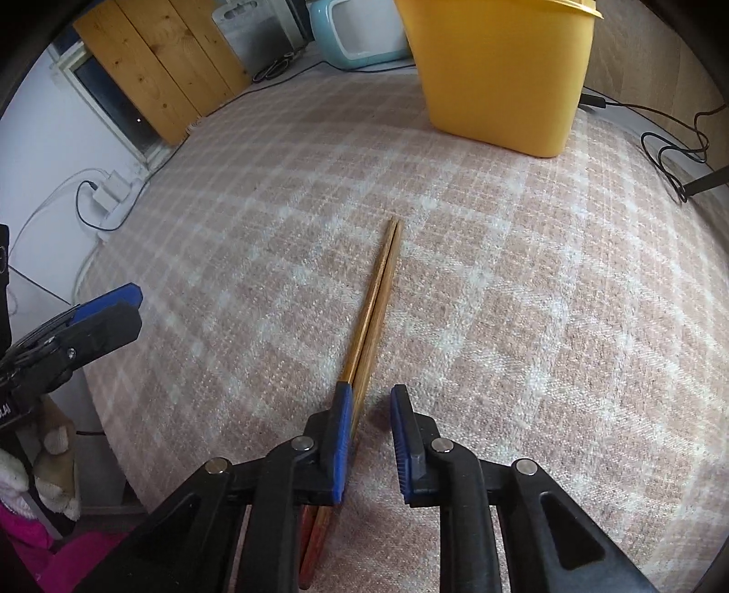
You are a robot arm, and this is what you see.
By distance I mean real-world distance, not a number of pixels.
Euclidean distance the spot at [185, 217] to the spot at [458, 273] - 27.8cm
d(the spot at [557, 374], the spot at [246, 367]) - 17.2cm
the spot at [458, 273] depth value - 14.5cm
the spot at [462, 148] vs the spot at [246, 367] nearer camera - the spot at [246, 367]
3D dist the spot at [462, 148] to the spot at [410, 261] - 11.5cm
